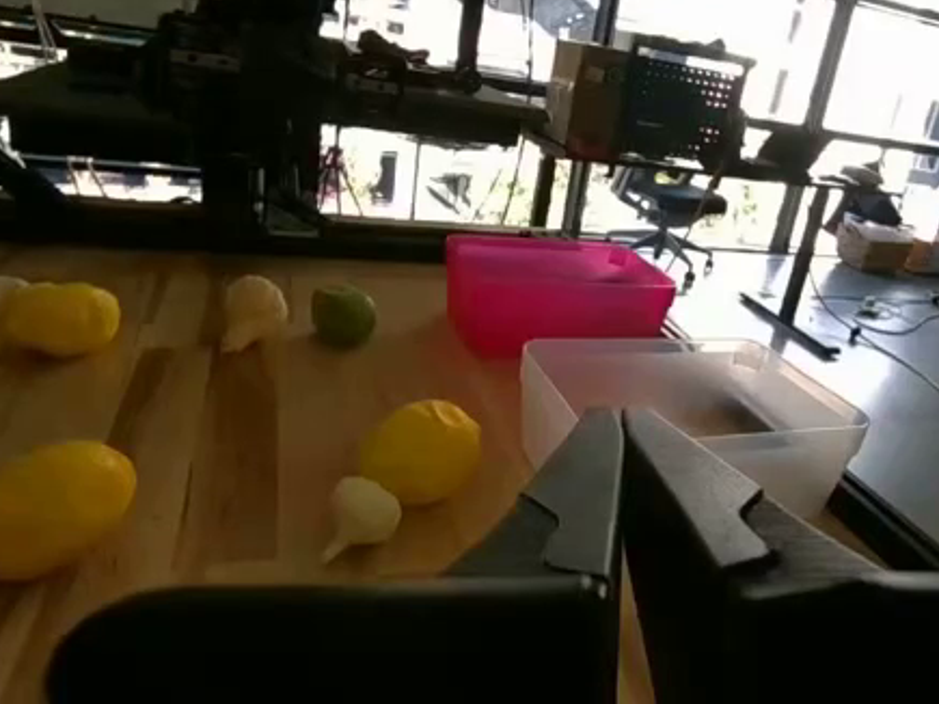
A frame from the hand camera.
As seen in the picture, which way should the gripper move horizontally to close the gap between itself and the garlic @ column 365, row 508? Return JSON. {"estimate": "left"}
Which side of the garlic is the pink bin @ column 534, row 290 on in the image, left or right? Return JSON. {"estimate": "right"}
The pink bin @ column 534, row 290 is where the garlic needs to go. Does it have to move closer to the camera or farther from the camera? Return JSON. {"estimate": "farther"}
